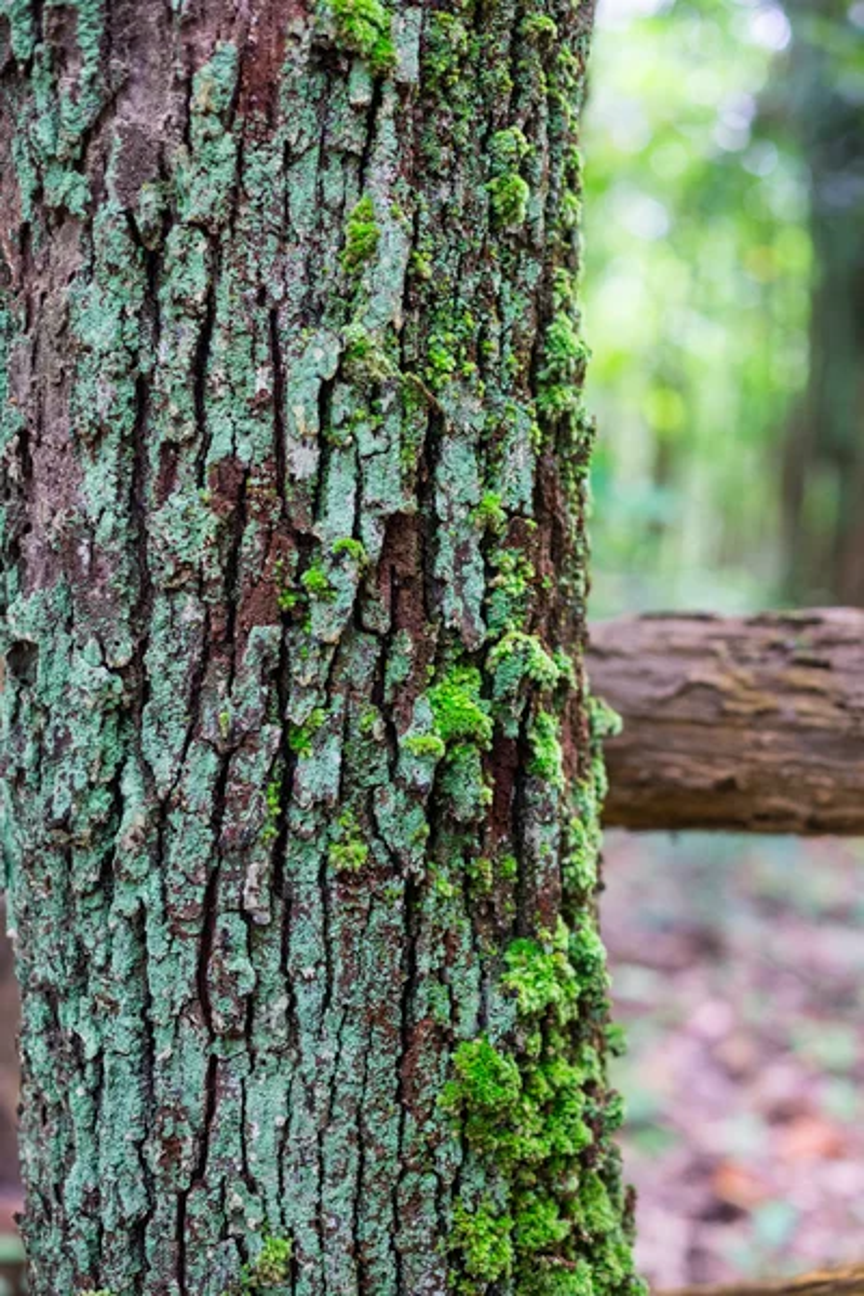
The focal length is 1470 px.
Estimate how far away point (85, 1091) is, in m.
0.699
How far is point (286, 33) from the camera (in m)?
0.627
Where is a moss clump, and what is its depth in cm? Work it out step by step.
Pixel: (545, 1130)
Edges: (541, 1294), (545, 936)
Apparent size = sqrt((545 - 541)**2 + (1294 - 936)**2) = 358 px
True size ~ 17.5 cm
Depth = focal length * true size / apparent size = 1470 * 17.5 / 358 = 71.9 cm
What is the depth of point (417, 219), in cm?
65.0
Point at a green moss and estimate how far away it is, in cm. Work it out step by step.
Pixel: (543, 977)
Edges: (525, 938), (560, 1020)
Apparent size = sqrt((560 - 525)**2 + (1020 - 938)**2) = 89 px
True size ~ 4.3 cm
Depth = focal length * true size / apparent size = 1470 * 4.3 / 89 = 71.0 cm
